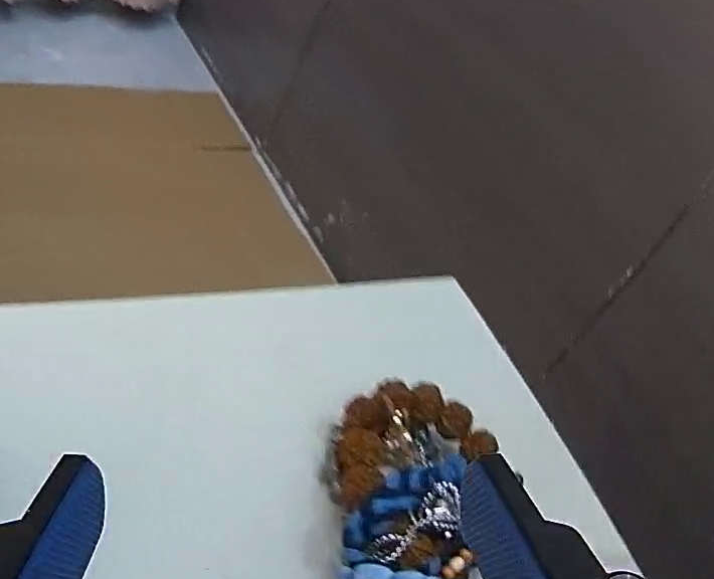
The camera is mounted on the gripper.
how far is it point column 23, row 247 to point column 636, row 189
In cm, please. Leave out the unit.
83.4

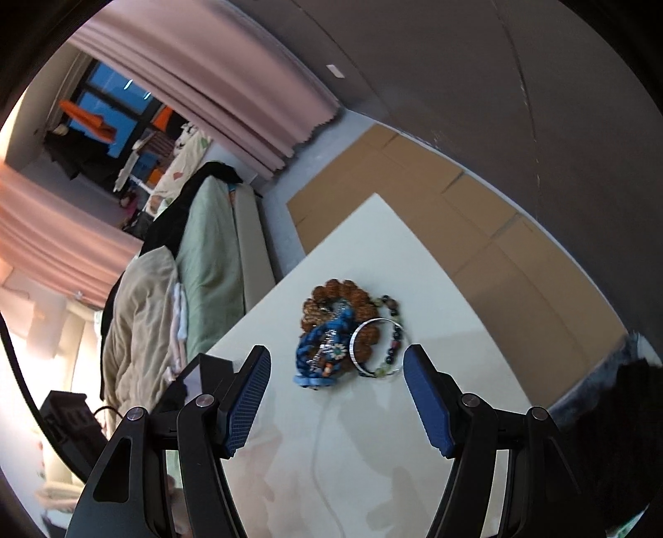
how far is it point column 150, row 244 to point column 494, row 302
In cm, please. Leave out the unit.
141.2

